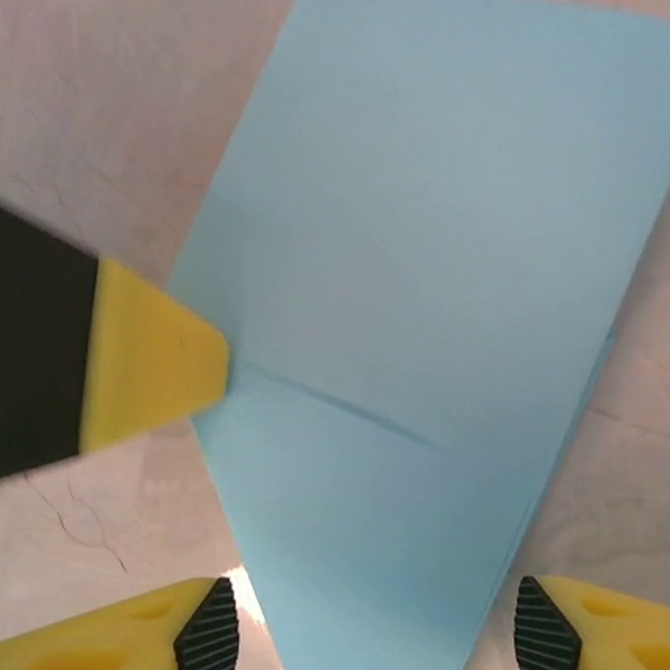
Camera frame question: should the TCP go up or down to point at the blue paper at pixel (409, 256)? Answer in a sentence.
As shown by the wrist cam, the gripper reaches the blue paper in aim by moving up.
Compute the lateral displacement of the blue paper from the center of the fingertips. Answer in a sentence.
Laterally, the blue paper lies away from the gripper tips by 0.8 cm right.
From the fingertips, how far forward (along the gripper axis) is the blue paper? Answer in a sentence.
The approach depth from the fingertips to the blue paper is about 7.4 cm.
